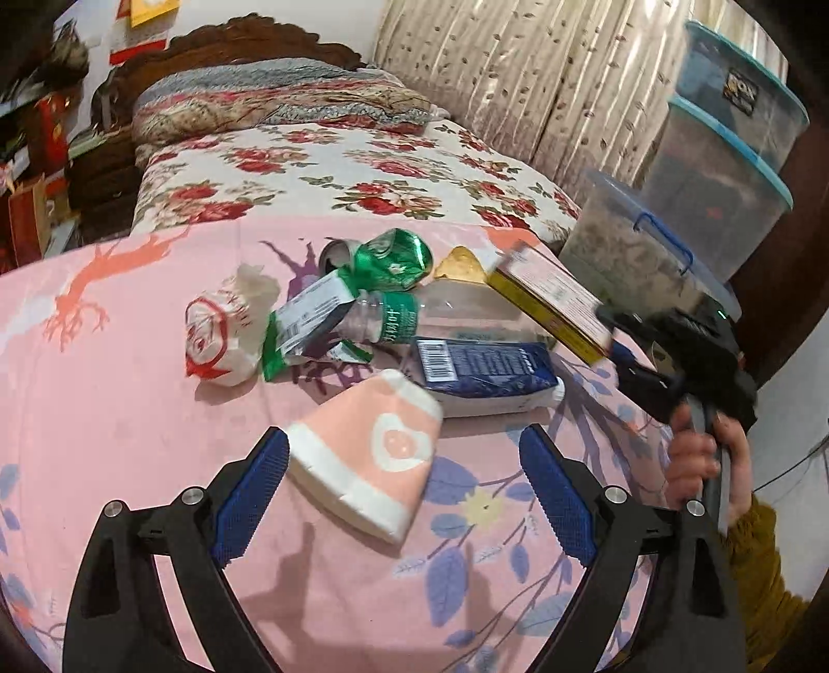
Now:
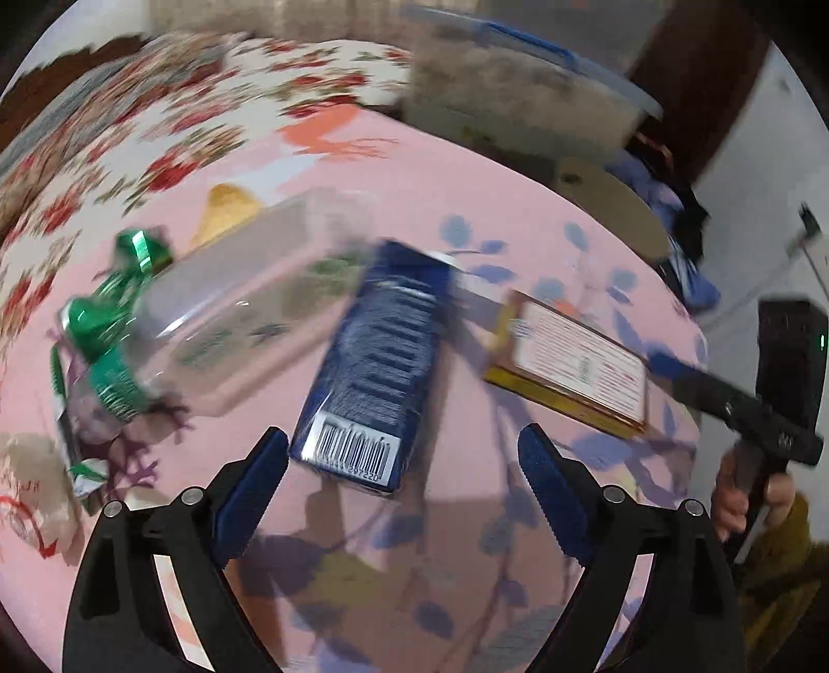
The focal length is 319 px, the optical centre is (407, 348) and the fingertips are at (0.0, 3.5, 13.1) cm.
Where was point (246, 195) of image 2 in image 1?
[479, 266]
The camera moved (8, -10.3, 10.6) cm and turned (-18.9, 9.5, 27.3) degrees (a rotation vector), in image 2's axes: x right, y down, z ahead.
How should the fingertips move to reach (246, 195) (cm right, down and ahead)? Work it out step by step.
In image 1: (479, 266)
Lens distortion: too large to triangulate
Depth ~ 22.2 cm
Right of the camera ~ -13.6 cm
Down from the camera ~ -12.9 cm
Offset = (right, down, depth) - fingertips = (-13.6, -12.9, 22.2) - (0.0, 3.5, 13.1) = (-13.6, -16.4, 9.1) cm
Would closing now pinch that exact spot? no
